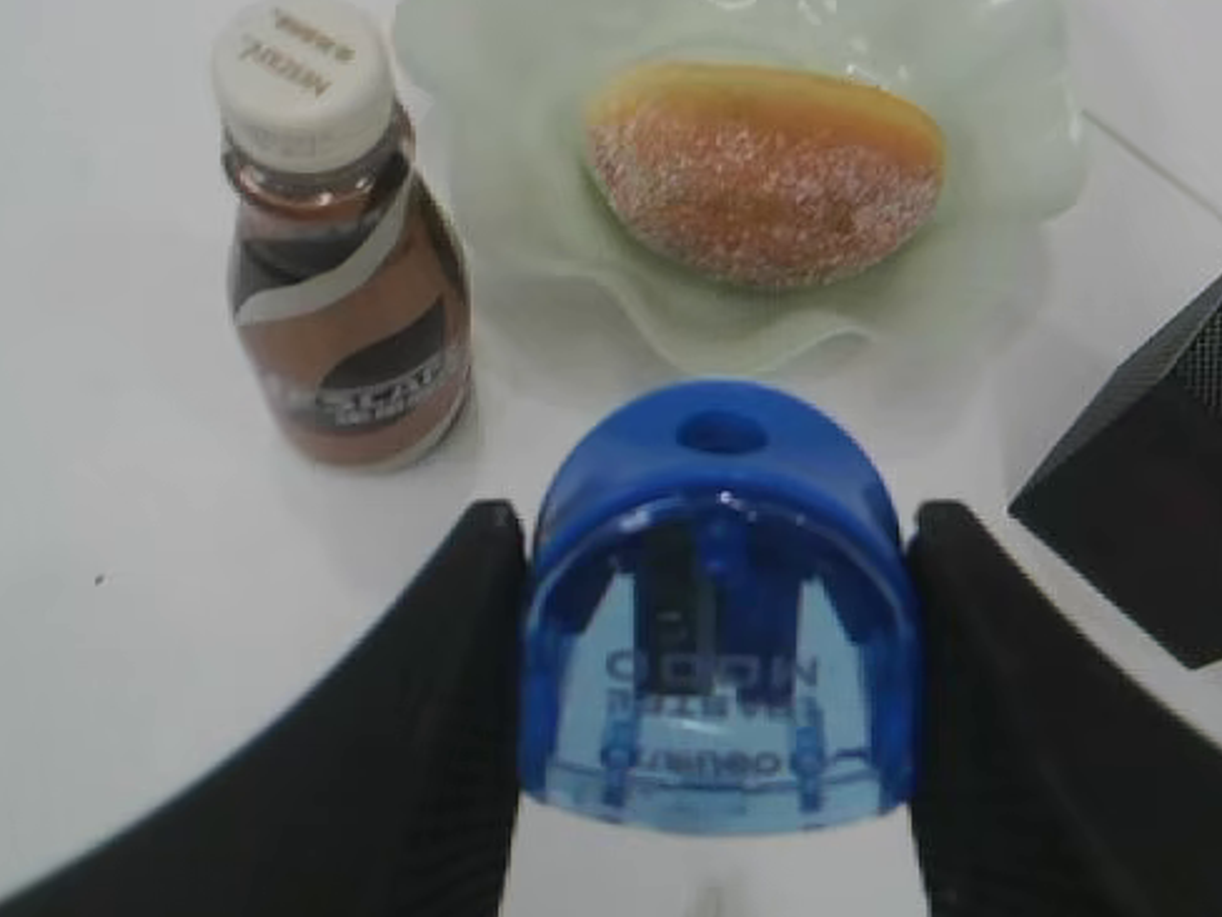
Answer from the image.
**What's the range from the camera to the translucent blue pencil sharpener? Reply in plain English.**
It's about 11 centimetres away.

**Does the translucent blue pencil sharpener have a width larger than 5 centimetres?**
No.

